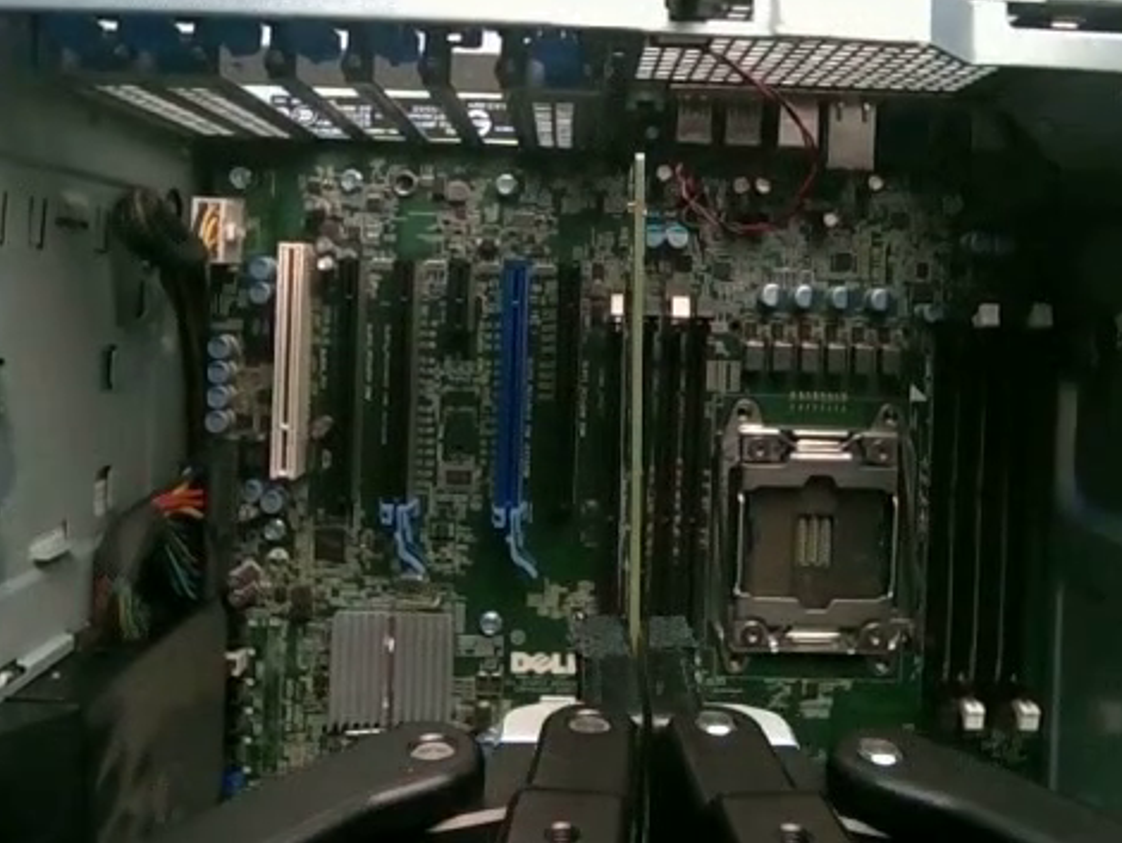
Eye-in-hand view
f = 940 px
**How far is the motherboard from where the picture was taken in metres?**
0.357

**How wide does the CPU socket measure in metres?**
0.066

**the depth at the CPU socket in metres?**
0.356

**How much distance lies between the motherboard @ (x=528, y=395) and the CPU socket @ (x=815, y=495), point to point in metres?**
0.115

